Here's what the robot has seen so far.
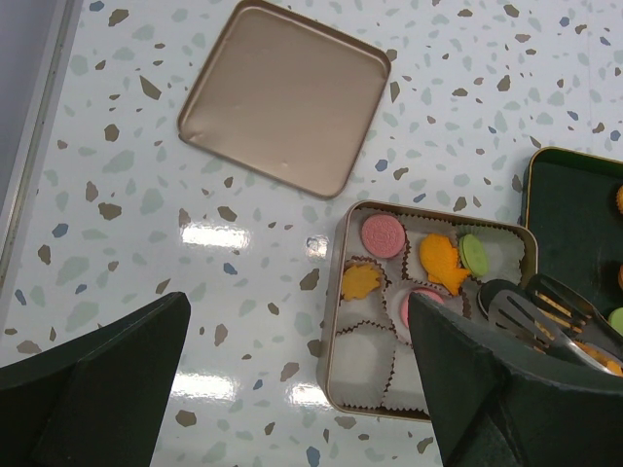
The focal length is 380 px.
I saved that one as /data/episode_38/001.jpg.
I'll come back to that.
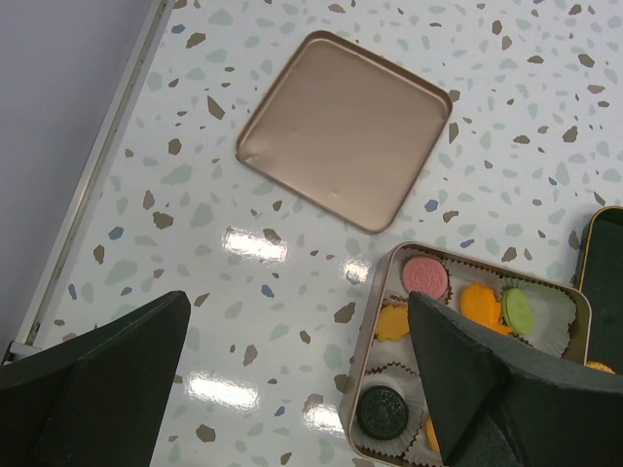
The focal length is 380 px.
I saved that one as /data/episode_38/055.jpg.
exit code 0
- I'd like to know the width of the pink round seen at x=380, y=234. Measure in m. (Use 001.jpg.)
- About 0.042 m.
